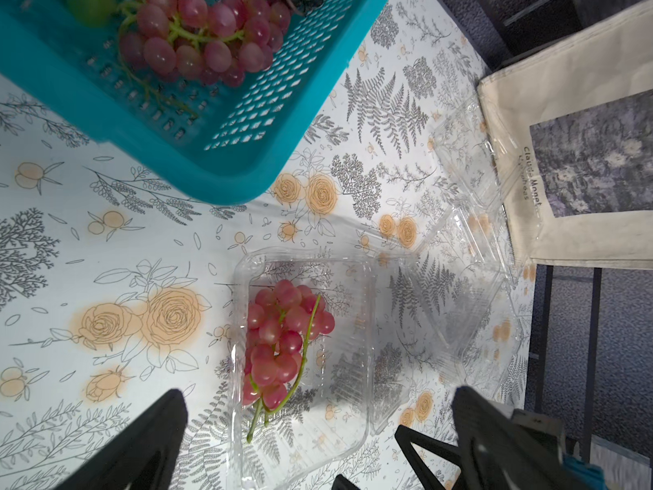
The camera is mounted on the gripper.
(1) Looking at this frame, should the TCP go left to align with the teal basket seen at (x=182, y=170)? (yes/no)
Solution: yes
(2) How far ahead of your fingertips is the teal basket seen at (x=182, y=170), counting only the way the gripper faces? In millimeters, please.
Solution: 59
